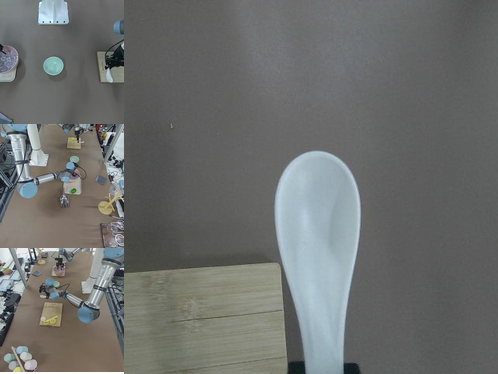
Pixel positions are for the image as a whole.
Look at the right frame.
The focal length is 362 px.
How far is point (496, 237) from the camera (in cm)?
32.5
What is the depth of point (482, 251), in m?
0.319
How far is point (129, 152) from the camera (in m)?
0.269
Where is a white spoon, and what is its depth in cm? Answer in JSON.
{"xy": [317, 234], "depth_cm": 16.2}
